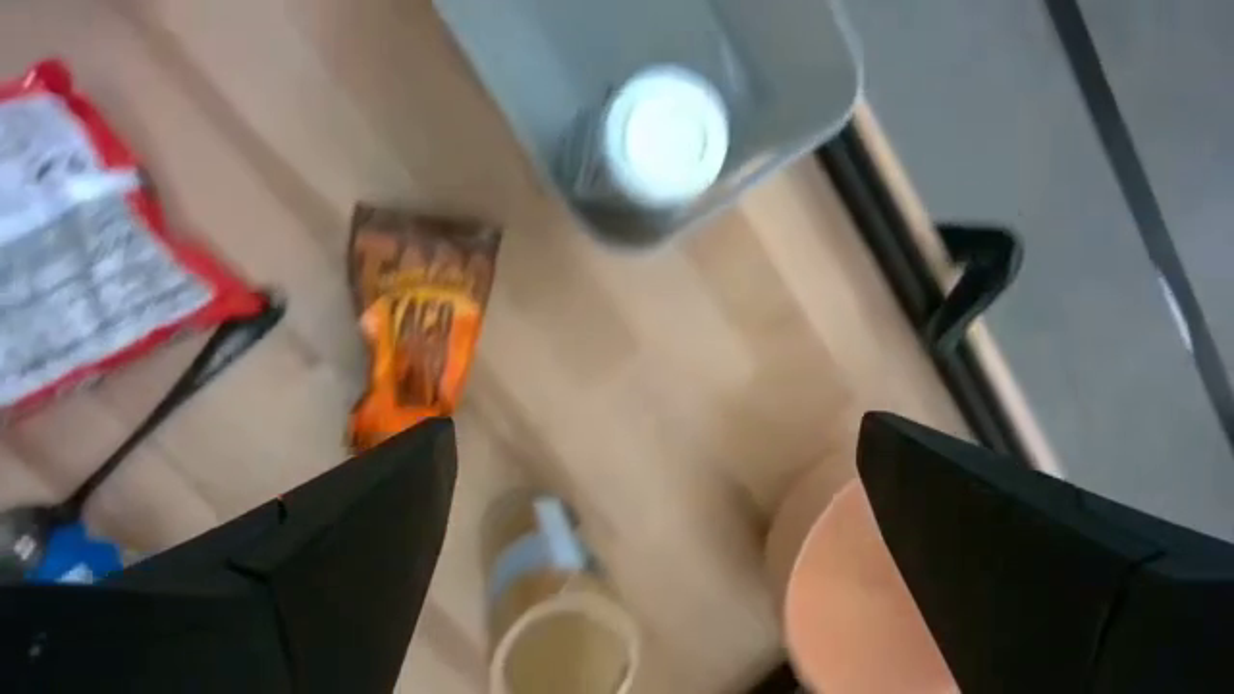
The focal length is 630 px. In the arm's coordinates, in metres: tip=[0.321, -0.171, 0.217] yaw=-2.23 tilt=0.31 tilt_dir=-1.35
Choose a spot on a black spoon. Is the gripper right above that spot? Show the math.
Black spoon: pixel (31, 529)
Where the gripper would land: (549, 327)
Error right in the image ~ -0.237 m
Error up in the image ~ -0.086 m
Image right, in the arm's axes = (cos(yaw), sin(yaw)) = (cos(-2.23), sin(-2.23)) = (-0.612, -0.790)
Image up, in the arm's axes = (-sin(yaw), cos(yaw)) = (0.790, -0.612)
Move = error right * image right + error up * image up = -0.237 * (-0.612, -0.790) + (-0.086) * (0.790, -0.612) = (0.077, 0.240) m
Target = tip + move = (0.321, -0.171) + (0.077, 0.240) = (0.398, 0.069) m
Length of the move = sqrt(0.077**2 + 0.240**2) = 0.252 m
Lined up (within 0.02 m)? 0.252 >= 0.02, so no
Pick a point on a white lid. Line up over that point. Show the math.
White lid: pixel (666, 114)
Where the gripper would land: (549, 327)
Error right in the image ~ 0.030 m
Error up in the image ~ 0.084 m
Image right, in the arm's axes = (cos(yaw), sin(yaw)) = (cos(-2.23), sin(-2.23)) = (-0.612, -0.790)
Image up, in the arm's axes = (-sin(yaw), cos(yaw)) = (0.790, -0.612)
Move = error right * image right + error up * image up = 0.030 * (-0.612, -0.790) + 0.084 * (0.790, -0.612) = (0.048, -0.075) m
Target = tip + move = (0.321, -0.171) + (0.048, -0.075) = (0.369, -0.246) m
Length of the move = sqrt(0.048**2 + (-0.075)**2) = 0.089 m
Lined up before the move (within 0.02 m)? 0.089 >= 0.02, so no
